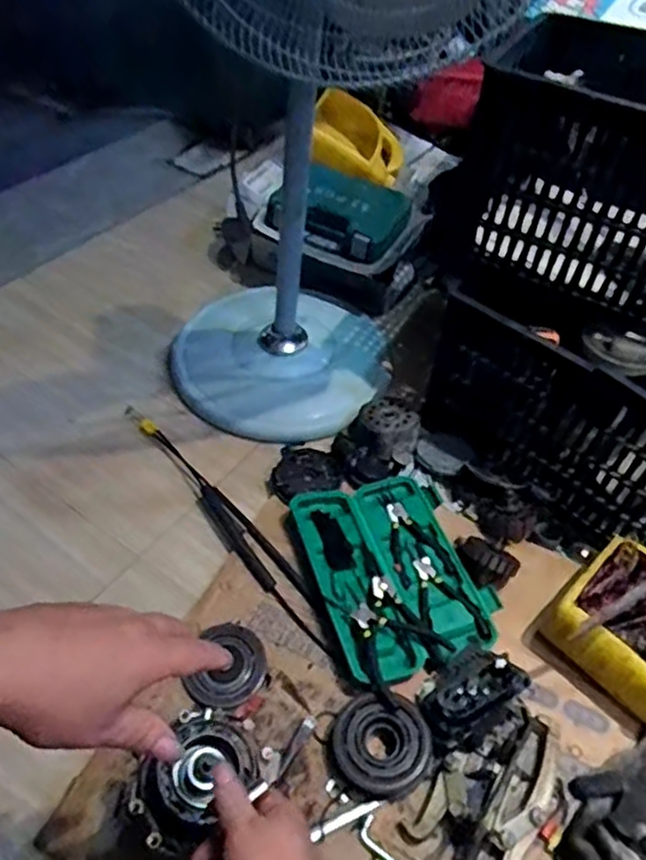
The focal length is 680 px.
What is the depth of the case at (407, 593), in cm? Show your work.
Opposite edges: (372, 483), (441, 665)
Real size: about 27.1 cm
Size in pixels = sqrt((441 - 372)^2 + (665 - 483)^2) = 195 px
Distance from the camera = focal length * real size / size in pixels = 680 * 27.1 / 195 = 94.5 cm
